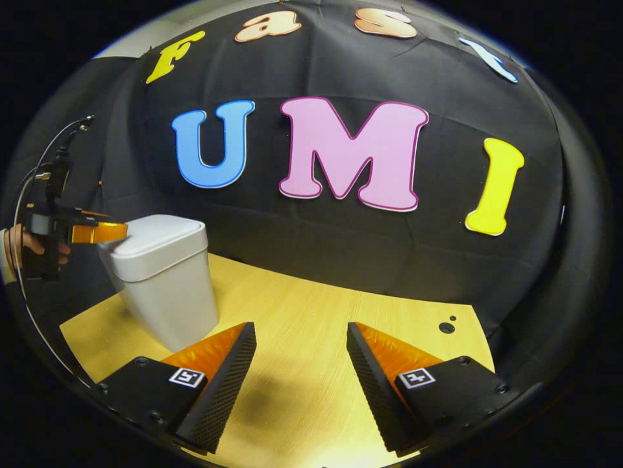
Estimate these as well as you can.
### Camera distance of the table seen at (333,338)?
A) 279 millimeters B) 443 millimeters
B) 443 millimeters

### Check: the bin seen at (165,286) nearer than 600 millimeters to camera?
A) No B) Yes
B) Yes

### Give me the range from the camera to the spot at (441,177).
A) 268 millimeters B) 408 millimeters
B) 408 millimeters

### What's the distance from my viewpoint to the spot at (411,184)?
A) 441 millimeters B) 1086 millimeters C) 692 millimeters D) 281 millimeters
A) 441 millimeters

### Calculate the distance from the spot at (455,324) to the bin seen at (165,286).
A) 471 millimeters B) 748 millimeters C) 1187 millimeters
B) 748 millimeters

